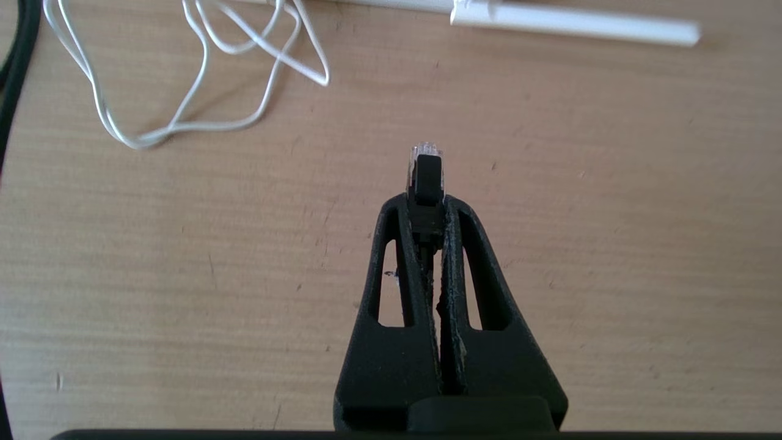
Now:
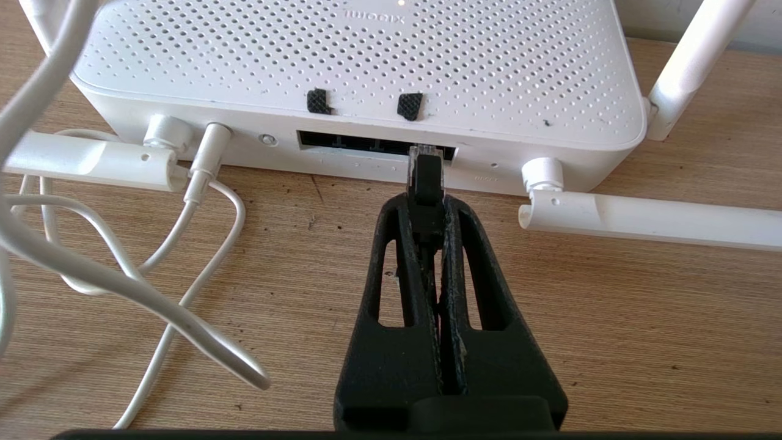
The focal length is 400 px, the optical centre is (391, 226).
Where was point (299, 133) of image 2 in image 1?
out of view
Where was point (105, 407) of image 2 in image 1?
[245, 111]
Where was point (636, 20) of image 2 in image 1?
out of view
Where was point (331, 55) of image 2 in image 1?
out of view
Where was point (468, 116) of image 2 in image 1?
out of view
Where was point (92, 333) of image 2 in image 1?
[230, 79]
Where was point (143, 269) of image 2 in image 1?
[258, 40]
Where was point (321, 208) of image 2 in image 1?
[346, 19]
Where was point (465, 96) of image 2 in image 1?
out of view
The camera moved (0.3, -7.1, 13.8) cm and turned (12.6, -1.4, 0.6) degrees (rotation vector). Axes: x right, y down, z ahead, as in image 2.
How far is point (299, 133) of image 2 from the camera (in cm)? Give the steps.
Match in image 1: out of view, so can't triangulate
Depth ≈ 14.3 cm
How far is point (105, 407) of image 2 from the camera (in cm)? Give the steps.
Match in image 1: (245, 111)
Lens distortion: small
With the camera's turn undone = (245, 111) rotated by (-12.6, 1.4, -0.6) degrees = (260, 204)
Parallax in y = 204 − 407 = -203 px
Pixels from centre = 204 − 226 = -22 px
Depth = (focal length × move down − pixels from centre × move ahead) ÷ parallax = (400 × (-7.1) − (-22) × 13.8) ÷ (-203) = (-2840 − (-303.6)) ÷ (-203) = -2536.4 ÷ (-203) = 12.5 cm
